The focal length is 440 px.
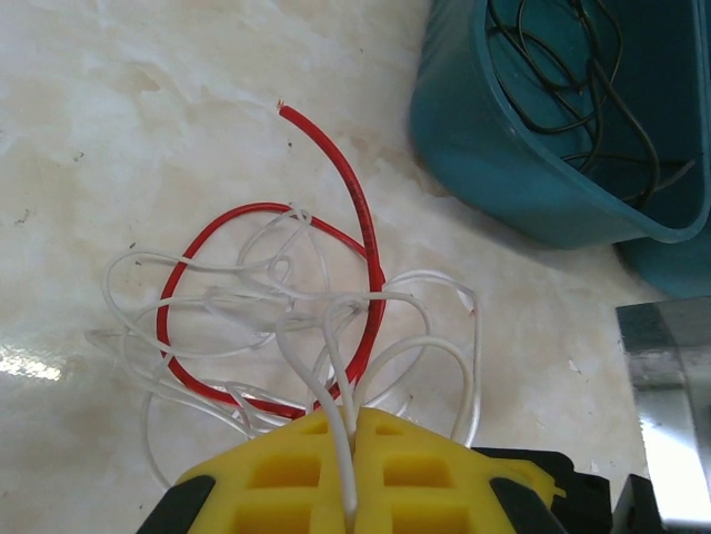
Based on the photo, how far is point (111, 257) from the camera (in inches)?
5.95

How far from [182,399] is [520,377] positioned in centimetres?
16.5

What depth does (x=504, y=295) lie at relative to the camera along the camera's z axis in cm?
23.4

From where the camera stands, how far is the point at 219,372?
0.522 feet

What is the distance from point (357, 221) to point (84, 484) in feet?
0.46

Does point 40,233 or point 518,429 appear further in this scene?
point 518,429

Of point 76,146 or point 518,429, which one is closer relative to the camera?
point 76,146

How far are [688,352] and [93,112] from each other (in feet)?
0.63

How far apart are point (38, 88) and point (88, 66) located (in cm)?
2.0

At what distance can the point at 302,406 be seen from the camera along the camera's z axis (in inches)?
6.71

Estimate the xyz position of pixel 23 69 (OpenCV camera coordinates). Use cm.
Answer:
(-11.3, -7.0, 15.1)

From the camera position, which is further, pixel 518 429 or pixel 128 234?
pixel 518 429

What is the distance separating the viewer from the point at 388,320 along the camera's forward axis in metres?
0.20

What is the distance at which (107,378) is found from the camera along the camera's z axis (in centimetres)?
14.3

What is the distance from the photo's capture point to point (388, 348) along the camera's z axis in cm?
18.4

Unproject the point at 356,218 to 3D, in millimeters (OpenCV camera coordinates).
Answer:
(4, -24, 201)

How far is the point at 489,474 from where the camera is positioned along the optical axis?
0.211 feet

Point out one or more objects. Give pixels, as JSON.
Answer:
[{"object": "red cable", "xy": [362, 211]}, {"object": "white cable", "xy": [300, 371]}]
